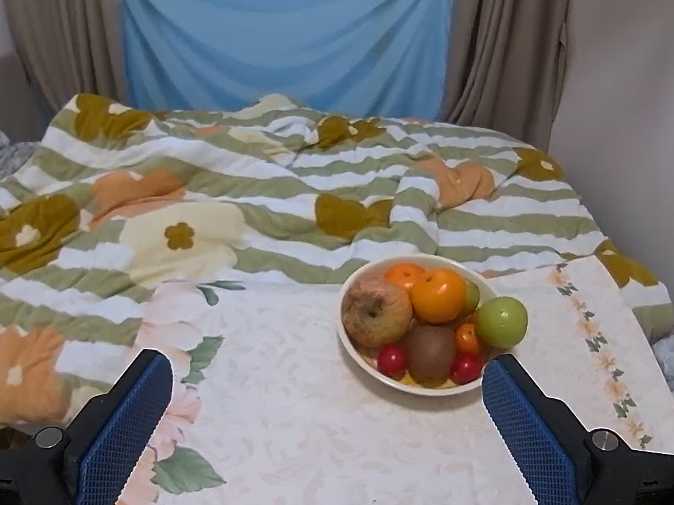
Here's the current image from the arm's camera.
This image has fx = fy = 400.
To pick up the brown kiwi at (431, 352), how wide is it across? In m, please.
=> 0.051 m
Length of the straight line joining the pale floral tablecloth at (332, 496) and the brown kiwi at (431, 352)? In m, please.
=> 0.166 m
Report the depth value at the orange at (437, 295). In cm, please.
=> 37.7 cm
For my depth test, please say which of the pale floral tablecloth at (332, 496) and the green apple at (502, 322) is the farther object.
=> the green apple
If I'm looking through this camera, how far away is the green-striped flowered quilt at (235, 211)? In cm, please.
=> 84.7 cm
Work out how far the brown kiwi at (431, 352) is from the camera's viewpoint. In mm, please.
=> 369 mm
